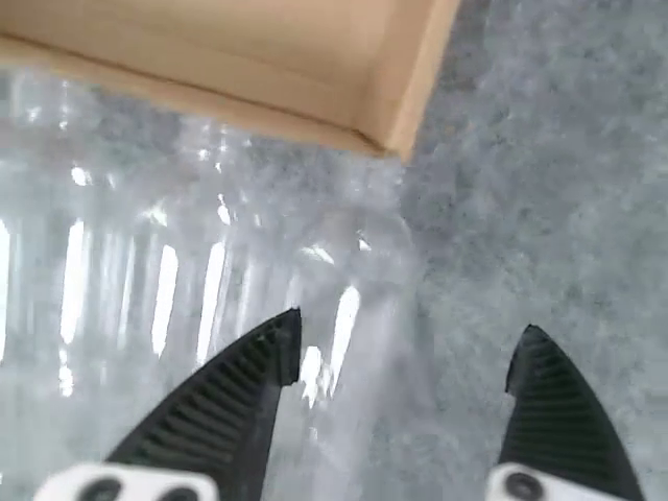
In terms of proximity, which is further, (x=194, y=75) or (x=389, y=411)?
(x=389, y=411)

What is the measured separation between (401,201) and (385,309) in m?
0.035

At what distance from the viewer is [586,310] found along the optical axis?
153 mm

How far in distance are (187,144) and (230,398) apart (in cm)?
7.8

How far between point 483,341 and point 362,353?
0.040 m

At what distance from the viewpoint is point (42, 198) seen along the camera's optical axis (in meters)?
0.142

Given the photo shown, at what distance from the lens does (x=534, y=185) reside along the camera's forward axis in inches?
5.55

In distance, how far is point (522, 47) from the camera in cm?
13.3

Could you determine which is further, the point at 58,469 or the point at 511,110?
the point at 58,469

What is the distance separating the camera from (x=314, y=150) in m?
0.139

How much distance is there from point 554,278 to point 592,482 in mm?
80

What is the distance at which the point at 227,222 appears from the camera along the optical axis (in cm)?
14.4

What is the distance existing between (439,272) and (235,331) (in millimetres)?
69

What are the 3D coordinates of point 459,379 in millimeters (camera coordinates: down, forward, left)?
(44, 161, -39)

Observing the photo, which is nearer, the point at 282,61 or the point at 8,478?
the point at 282,61

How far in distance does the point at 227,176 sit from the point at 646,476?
0.608 ft

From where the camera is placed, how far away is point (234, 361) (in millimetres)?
103

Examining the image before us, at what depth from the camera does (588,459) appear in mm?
85

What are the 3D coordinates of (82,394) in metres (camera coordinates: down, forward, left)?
(0.048, 0.159, 0.088)

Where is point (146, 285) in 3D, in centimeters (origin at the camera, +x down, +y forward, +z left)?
(1.1, 14.9, 6.2)

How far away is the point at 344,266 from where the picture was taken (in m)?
0.149
